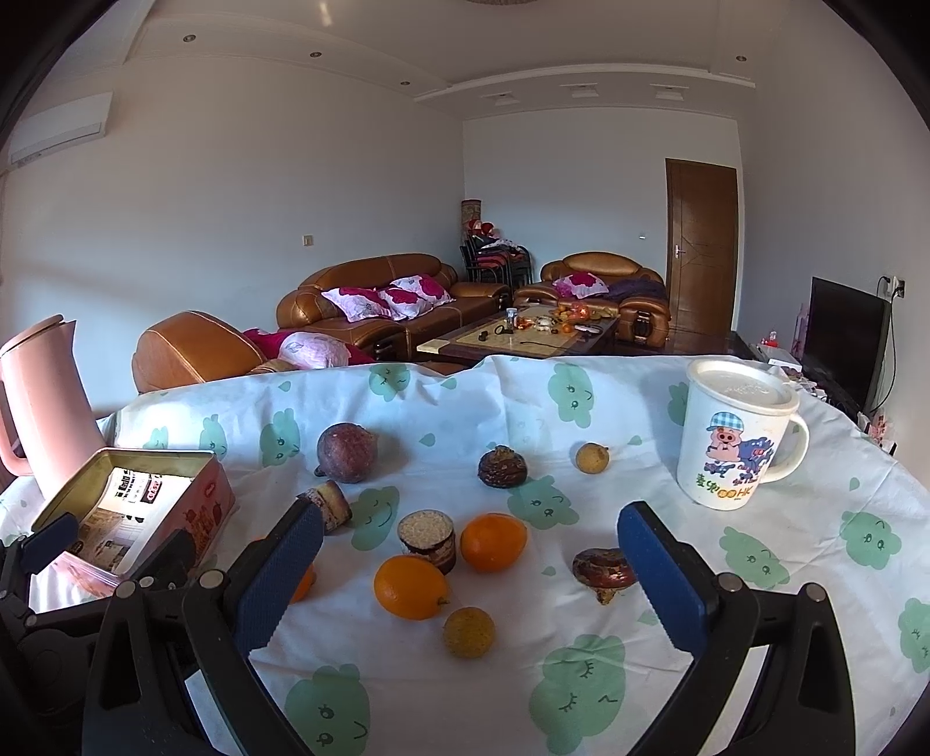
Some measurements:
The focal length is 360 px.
the dark brown fruit at (501, 468) physical width:
0.037 m.
foreground pick, the orange at (492, 544) vs the dark brown fruit at (501, 468):
The orange.
